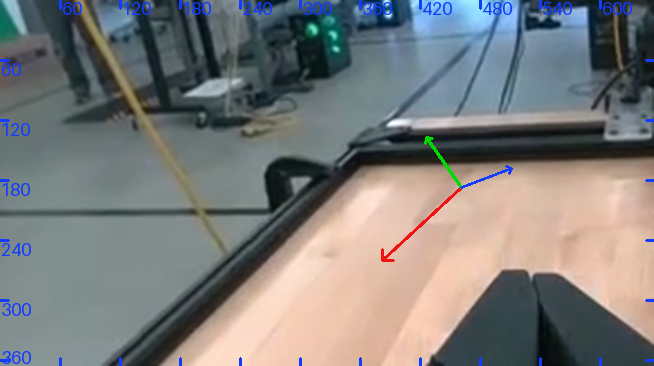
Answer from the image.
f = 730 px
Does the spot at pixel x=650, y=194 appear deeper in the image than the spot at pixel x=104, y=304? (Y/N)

N

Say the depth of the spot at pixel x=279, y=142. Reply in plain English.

The distance from the camera to the spot at pixel x=279, y=142 is 12.3ft.

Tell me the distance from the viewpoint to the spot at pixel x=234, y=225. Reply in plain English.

The z-distance from the camera to the spot at pixel x=234, y=225 is 10.1ft.

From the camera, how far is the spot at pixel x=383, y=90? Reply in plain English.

The depth of the spot at pixel x=383, y=90 is 13.8ft.

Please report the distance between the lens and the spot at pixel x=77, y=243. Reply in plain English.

The distance from the camera to the spot at pixel x=77, y=243 is 10.6ft.

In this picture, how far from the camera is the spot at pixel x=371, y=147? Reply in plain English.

From the lens, the spot at pixel x=371, y=147 is about 2.8ft away.

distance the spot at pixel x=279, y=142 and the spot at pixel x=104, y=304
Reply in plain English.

The spot at pixel x=104, y=304 lies at a distance from the spot at pixel x=279, y=142 of about 4.5ft.

